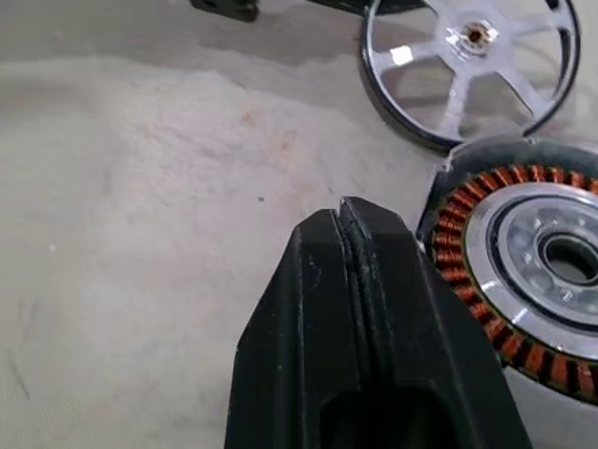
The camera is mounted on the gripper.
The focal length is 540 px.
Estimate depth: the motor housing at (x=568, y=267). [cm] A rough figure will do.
15 centimeters.
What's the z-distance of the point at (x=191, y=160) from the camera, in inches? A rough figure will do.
8 inches.
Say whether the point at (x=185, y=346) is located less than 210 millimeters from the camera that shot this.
Yes.
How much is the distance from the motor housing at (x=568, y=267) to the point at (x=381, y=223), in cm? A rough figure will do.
10 centimeters.
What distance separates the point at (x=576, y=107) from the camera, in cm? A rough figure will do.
23 centimeters.
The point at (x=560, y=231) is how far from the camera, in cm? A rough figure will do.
16 centimeters.
